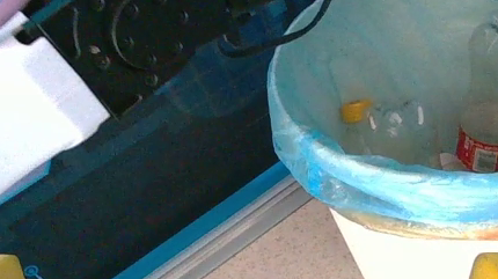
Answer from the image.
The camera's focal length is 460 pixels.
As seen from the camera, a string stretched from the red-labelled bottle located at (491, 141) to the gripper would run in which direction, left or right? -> Left.
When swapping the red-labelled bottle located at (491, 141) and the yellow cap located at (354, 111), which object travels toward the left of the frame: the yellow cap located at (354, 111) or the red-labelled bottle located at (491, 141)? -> The red-labelled bottle.
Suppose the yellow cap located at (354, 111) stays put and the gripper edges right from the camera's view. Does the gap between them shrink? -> Yes.
